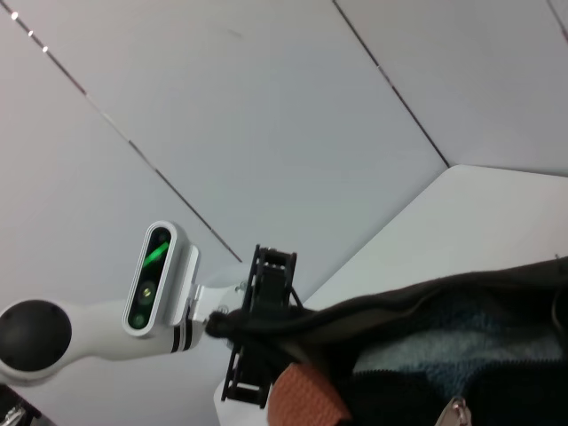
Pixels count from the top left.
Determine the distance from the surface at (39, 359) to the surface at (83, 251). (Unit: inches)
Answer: Roughly 17.3 in in a straight line.
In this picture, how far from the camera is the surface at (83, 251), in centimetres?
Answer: It's roughly 82.8 cm from the lens.
